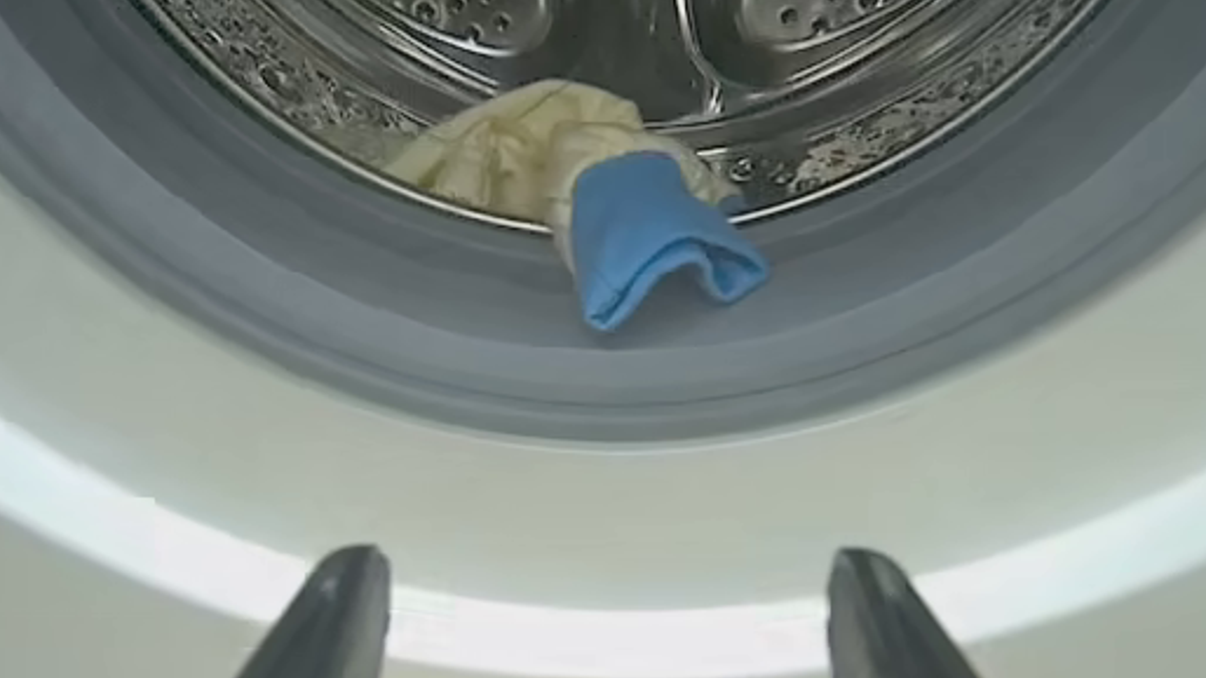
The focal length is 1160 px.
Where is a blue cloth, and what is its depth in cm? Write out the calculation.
Location: (653, 233)
Endpoints: (574, 252), (725, 216)
Apparent size = √((725 - 574)² + (252 - 216)²) = 155 px
True size ≈ 4.0 cm
Depth = focal length · true size / apparent size = 1160 · 4.0 / 155 = 29.9 cm
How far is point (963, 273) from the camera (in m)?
0.262
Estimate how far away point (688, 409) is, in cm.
29.5
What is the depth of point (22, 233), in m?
0.272
